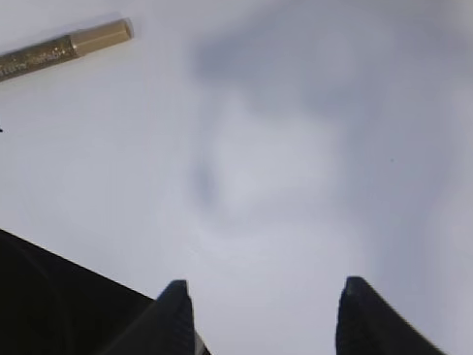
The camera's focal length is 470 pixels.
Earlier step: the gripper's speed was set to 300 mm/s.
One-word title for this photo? Workspace
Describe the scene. A mostly empty white surface fills the view, with soft shadows across it. A gold-coloured, pen-like object lies at the upper left, and a dark area covers the lower left. Two dark gripper fingers reach in from the bottom edge.
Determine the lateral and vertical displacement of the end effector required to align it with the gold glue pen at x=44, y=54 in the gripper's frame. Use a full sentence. The sideways and vertical offset from the gripper's axis to the gold glue pen at x=44, y=54 is 123 millimeters left and 30 millimeters up.
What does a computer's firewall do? It monitors network traffic and blocks connections that aren't allowed.
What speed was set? The gripper's speed was set to 300 mm/s.
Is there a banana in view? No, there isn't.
